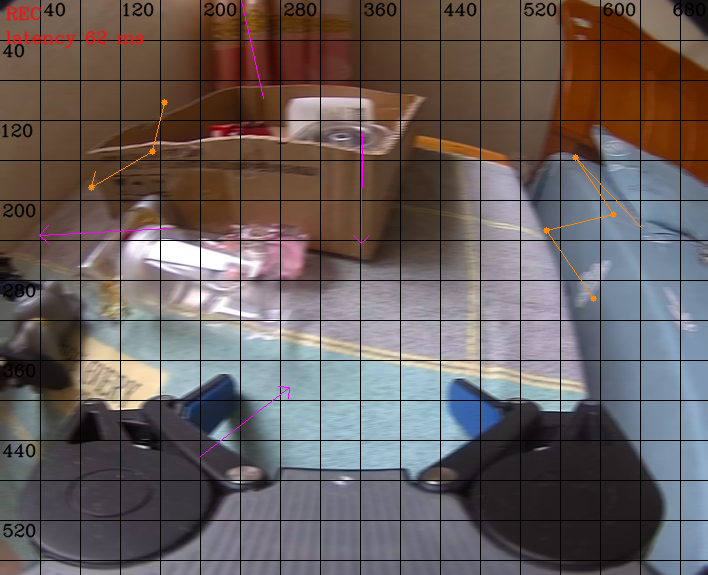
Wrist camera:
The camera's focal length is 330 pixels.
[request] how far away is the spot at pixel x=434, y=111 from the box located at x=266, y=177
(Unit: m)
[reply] 1.137
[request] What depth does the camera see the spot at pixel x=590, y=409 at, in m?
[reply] 0.071
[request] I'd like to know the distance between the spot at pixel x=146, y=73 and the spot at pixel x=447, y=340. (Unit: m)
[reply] 0.602
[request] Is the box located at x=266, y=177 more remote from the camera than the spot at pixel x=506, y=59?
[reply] Nope.
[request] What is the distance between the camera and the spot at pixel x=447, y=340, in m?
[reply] 0.174
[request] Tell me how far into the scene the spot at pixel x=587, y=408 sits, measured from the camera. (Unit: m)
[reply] 0.071
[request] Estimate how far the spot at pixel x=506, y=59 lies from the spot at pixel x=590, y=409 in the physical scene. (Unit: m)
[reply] 1.264
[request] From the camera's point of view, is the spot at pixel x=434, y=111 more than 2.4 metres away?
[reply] Nope.
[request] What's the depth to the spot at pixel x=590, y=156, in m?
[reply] 0.789
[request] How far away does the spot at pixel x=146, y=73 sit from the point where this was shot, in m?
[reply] 0.381
